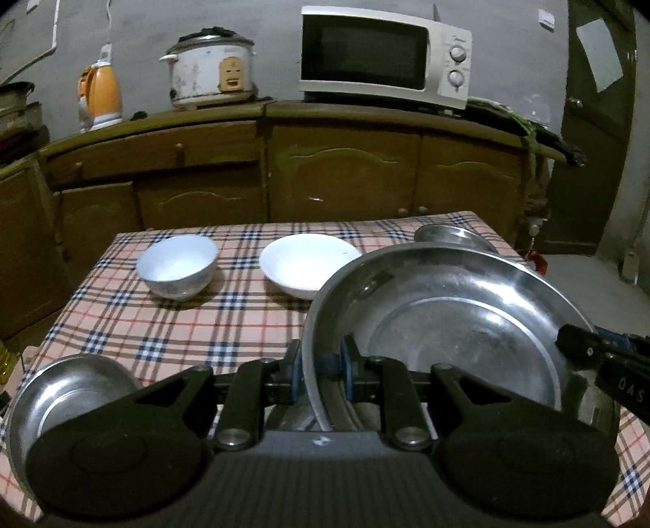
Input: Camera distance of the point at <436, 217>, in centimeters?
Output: About 73.7 cm from the camera.
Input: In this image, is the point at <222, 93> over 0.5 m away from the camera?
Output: Yes.
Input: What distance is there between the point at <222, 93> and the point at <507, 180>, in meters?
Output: I'd say 0.867 m.
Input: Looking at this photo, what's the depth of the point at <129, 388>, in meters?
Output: Roughly 0.277 m from the viewpoint.
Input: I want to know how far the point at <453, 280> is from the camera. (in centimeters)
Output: About 23.1 cm.
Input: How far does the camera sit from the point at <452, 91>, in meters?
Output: Estimated at 0.662 m.
